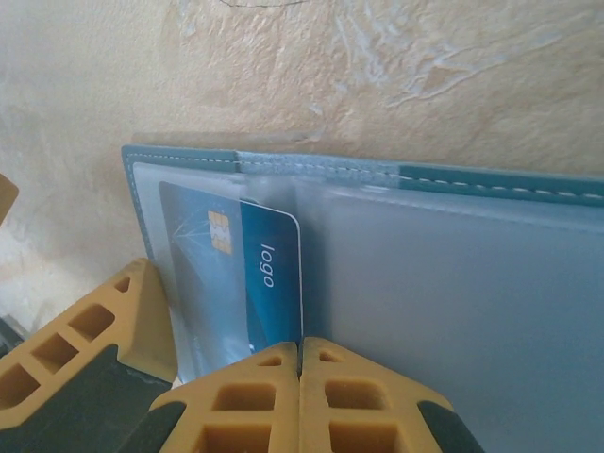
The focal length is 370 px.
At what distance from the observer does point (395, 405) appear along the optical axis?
2.48 inches

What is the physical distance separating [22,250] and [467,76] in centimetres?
31.6

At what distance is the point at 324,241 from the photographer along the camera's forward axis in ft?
0.289

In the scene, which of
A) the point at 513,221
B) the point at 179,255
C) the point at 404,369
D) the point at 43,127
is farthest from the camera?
the point at 43,127

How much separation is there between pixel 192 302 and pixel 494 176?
0.105 meters

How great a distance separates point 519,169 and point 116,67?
125mm

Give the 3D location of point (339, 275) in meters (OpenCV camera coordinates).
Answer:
(0.009, 0.012, 0.089)

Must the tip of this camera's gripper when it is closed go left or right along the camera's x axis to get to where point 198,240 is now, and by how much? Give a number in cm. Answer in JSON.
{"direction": "left", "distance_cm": 3.2}

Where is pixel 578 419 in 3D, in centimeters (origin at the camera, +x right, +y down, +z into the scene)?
(5.1, 3.6, 6.7)

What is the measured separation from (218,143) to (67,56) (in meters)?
0.087

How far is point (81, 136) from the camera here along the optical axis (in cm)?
15.6

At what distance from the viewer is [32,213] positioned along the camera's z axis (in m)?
0.230

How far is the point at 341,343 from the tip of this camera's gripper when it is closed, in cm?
1.1

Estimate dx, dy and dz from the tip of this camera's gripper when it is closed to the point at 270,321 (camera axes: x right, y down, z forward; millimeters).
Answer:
(-9, -6, 12)

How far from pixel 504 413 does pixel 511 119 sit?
59 mm

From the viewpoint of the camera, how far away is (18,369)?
0.315ft

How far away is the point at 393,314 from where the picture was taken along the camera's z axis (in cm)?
8.4

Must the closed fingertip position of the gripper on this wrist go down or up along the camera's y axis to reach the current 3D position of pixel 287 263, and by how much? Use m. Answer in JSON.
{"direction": "up", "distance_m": 0.024}

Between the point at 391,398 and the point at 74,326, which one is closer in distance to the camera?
the point at 391,398

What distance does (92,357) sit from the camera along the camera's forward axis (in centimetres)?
9.8

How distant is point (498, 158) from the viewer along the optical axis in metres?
0.063

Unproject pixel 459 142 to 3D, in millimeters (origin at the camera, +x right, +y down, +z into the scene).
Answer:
(29, -15, 66)

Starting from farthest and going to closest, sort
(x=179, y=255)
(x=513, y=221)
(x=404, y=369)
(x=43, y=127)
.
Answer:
(x=43, y=127) > (x=179, y=255) > (x=404, y=369) > (x=513, y=221)

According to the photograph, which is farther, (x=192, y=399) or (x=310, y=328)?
(x=310, y=328)

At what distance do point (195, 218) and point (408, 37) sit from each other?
0.252 ft

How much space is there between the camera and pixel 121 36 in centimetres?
11.8
